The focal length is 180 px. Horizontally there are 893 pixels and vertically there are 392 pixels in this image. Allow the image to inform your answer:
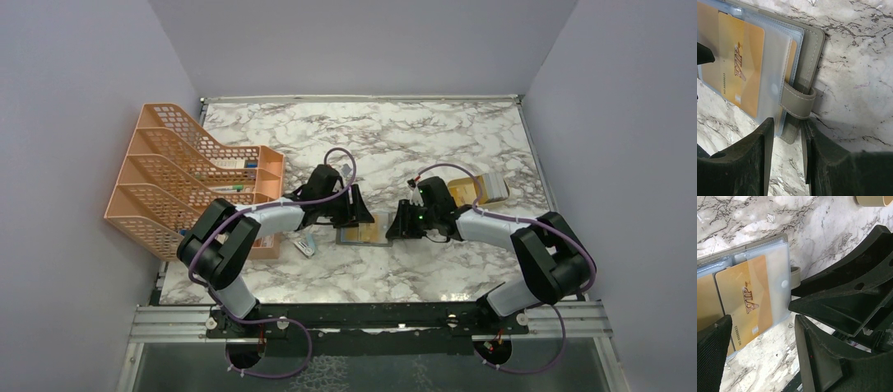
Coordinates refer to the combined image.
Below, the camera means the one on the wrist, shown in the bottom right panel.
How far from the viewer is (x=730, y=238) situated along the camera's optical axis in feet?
0.47

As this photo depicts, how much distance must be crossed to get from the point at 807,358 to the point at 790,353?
0.631 feet

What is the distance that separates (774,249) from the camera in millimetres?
174

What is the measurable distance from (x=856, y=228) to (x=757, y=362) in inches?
11.48

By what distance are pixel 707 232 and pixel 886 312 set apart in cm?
17.9

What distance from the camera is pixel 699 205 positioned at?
0.12 m

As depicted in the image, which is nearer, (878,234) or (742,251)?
(742,251)

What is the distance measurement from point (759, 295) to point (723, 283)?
4.4 centimetres

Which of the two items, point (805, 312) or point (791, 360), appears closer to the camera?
point (805, 312)

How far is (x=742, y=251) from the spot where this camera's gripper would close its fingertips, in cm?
6.4

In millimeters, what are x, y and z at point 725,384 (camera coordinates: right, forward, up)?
(-79, 191, -103)

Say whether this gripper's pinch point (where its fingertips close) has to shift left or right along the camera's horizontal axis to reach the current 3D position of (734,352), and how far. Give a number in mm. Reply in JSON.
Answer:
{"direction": "left", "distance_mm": 33}

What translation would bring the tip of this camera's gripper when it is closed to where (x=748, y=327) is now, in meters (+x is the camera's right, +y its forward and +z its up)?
(-0.020, 0.027, -0.013)

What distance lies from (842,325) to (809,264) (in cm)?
9.6

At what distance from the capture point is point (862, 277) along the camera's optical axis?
0.18m

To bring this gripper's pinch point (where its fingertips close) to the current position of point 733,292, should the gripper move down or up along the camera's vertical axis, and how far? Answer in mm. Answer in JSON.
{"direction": "up", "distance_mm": 22}

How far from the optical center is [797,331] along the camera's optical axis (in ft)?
0.47

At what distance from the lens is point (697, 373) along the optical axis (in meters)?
0.07

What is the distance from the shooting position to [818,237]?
25.2 cm

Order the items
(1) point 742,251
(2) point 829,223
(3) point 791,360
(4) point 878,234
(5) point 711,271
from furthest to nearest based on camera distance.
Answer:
(3) point 791,360, (2) point 829,223, (4) point 878,234, (1) point 742,251, (5) point 711,271

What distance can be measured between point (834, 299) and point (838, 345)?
0.11 m

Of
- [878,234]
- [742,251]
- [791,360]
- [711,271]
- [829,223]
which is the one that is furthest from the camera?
[791,360]

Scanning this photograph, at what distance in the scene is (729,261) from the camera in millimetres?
142

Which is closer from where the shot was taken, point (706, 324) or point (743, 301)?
point (706, 324)

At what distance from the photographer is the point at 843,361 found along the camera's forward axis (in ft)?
0.19

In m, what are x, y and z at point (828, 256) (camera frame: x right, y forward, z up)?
(0.052, 0.291, 0.059)

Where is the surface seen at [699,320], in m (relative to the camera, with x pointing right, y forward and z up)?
(-0.075, 0.129, -0.021)
